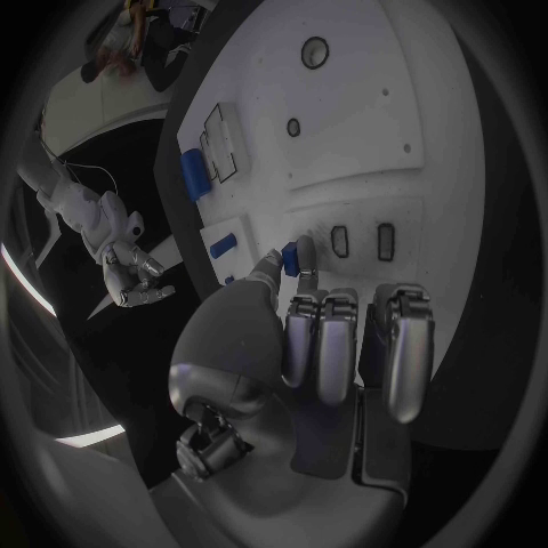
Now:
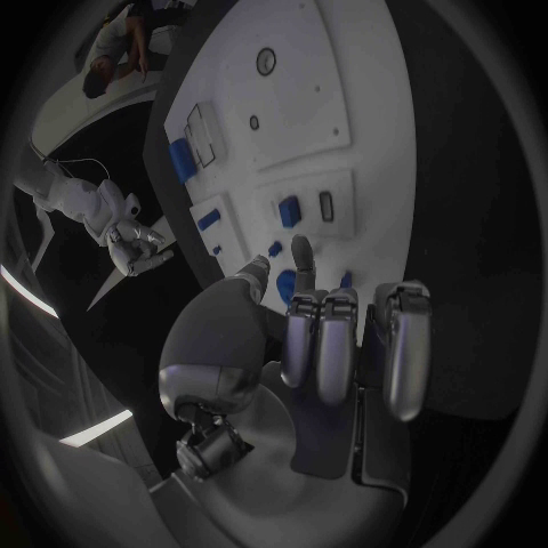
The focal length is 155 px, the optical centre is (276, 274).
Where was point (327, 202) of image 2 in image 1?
[387, 237]
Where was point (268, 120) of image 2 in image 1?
[313, 125]
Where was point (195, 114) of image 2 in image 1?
[215, 117]
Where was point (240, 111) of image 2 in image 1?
[274, 113]
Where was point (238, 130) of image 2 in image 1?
[267, 138]
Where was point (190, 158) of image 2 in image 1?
[204, 171]
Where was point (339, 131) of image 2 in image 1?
[411, 148]
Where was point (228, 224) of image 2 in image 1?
[246, 252]
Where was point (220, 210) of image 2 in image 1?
[238, 235]
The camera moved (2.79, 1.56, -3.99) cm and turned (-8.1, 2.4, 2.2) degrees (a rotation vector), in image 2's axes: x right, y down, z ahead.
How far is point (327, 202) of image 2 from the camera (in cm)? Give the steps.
In image 1: (387, 237)
Lens distortion: too large to triangulate
Depth: about 13.2 cm
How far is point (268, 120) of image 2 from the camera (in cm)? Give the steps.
In image 1: (313, 125)
Lens distortion: too large to triangulate
Depth: about 11.8 cm
